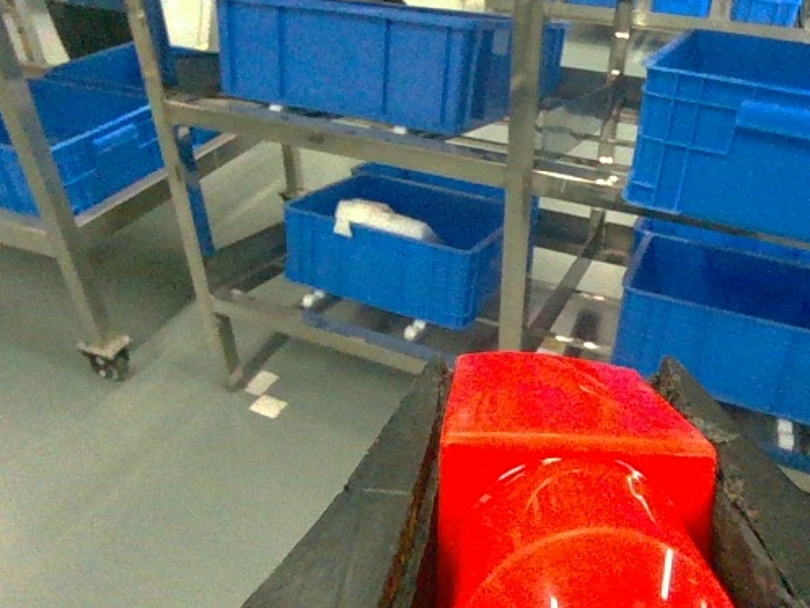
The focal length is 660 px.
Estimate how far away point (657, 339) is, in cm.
111.3
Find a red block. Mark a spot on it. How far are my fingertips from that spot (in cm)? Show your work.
Where the fingertips would meet: pixel (545, 382), depth ~ 10.1 cm
Red block: pixel (569, 478), depth ~ 7.1 cm
Forward = object depth - fingertip depth = 7.1 - 10.1 = -3.0 cm
Right of the fingertips ~ 0.0 cm
Down from the fingertips ~ 0.3 cm
Straight-line distance = sqrt(forward**2 + right**2 + down**2) = sqrt((-3.0)**2 + 0.0**2 + 0.3**2) = 3.0 cm
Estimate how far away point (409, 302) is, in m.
1.269
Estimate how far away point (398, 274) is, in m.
1.252
